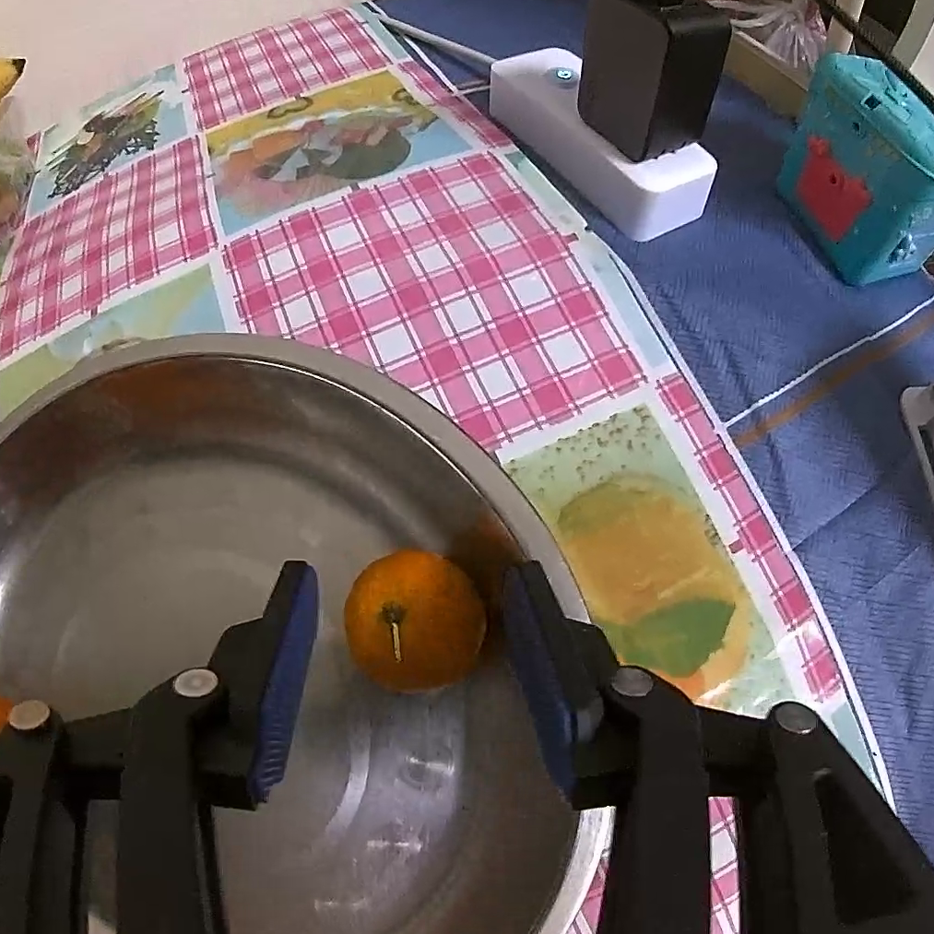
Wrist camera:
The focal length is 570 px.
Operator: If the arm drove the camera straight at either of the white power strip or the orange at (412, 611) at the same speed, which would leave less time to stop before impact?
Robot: the orange
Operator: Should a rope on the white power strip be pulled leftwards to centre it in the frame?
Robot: yes
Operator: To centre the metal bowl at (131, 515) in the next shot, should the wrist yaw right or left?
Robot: left
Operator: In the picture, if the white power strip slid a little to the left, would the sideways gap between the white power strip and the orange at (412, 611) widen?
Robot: no
